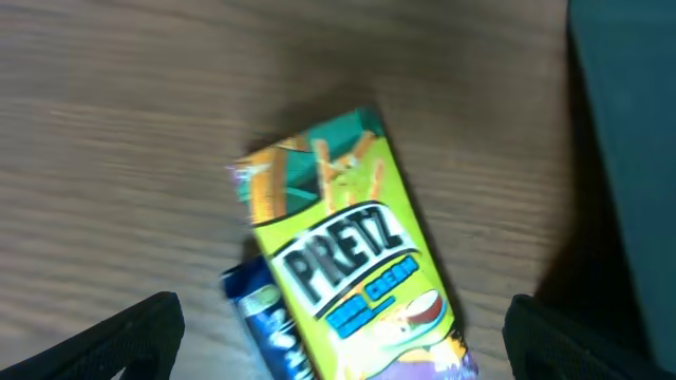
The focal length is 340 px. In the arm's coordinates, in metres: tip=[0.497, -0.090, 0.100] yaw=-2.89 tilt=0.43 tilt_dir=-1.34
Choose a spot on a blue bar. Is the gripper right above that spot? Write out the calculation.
Blue bar: at (265, 329)
Spot straight below the gripper: (337, 255)
Offset right in the image ≈ -0.036 m
Offset up in the image ≈ -0.041 m
Image right, in the arm's axes = (cos(yaw), sin(yaw)) = (cos(-2.89), sin(-2.89)) = (-0.969, -0.249)
Image up, in the arm's axes = (-sin(yaw), cos(yaw)) = (0.249, -0.969)
Move = offset right × image right + offset up × image up = -0.036 × (-0.969, -0.249) + (-0.041) × (0.249, -0.969) = (0.025, 0.049) m
Target = tip + move = (0.497, -0.090) + (0.025, 0.049) = (0.522, -0.041) m
Distance to move = √(0.025² + 0.049²) = 0.055 m
Lined up (within 0.02 m)? 0.055 ≥ 0.02, so no
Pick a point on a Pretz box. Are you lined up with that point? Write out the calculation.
Pretz box: at (349, 265)
Spot straight below the gripper: (337, 255)
Offset right in the image ≈ 0.006 m
Offset up in the image ≈ -0.005 m
Image right, in the arm's axes = (cos(yaw), sin(yaw)) = (cos(-2.89), sin(-2.89)) = (-0.969, -0.249)
Image up, in the arm's axes = (-sin(yaw), cos(yaw)) = (0.249, -0.969)
Move = offset right × image right + offset up × image up = 0.006 × (-0.969, -0.249) + (-0.005) × (0.249, -0.969) = (-0.007, 0.003) m
Target = tip + move = (0.497, -0.090) + (-0.007, 0.003) = (0.490, -0.087) m
Distance to move = √((-0.007)² + 0.003²) = 0.008 m
Lined up (within 0.02 m)? 0.008 < 0.02, so yes
